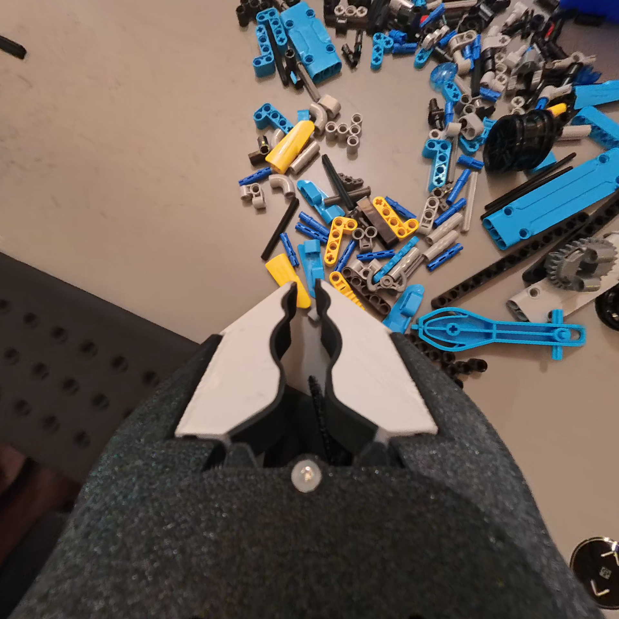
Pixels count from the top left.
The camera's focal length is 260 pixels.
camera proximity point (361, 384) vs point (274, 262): Point (361, 384)
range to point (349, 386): 0.075 meters
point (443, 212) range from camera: 0.165 meters
